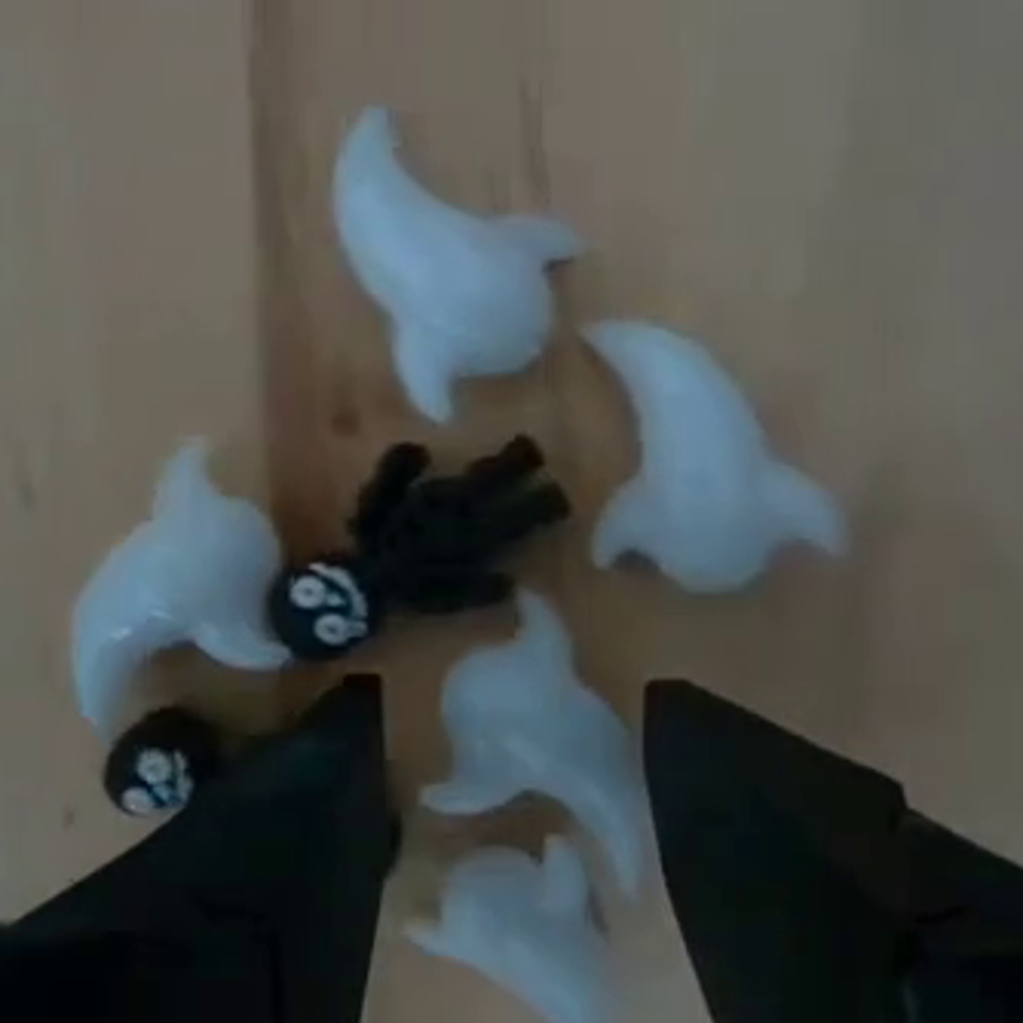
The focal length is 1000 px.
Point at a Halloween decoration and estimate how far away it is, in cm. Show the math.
Location: (430, 525)
Edge pixels: (276, 581), (554, 487)
Size in the image = √((554 - 276)² + (581 - 487)²) = 293 px
True size ≈ 3.3 cm
Distance = focal length × true size / size in the image = 1000 × 3.3 / 293 = 11.3 cm
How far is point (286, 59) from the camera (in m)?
0.110
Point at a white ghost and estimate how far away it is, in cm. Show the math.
Location: (451, 261)
Edge pixels: (334, 217), (540, 350)
Size in the image = √((540 - 334)² + (350 - 217)²) = 245 px
True size ≈ 2.8 cm
Distance = focal length × true size / size in the image = 1000 × 2.8 / 245 = 11.4 cm
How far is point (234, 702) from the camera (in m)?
0.120
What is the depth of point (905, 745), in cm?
11.9
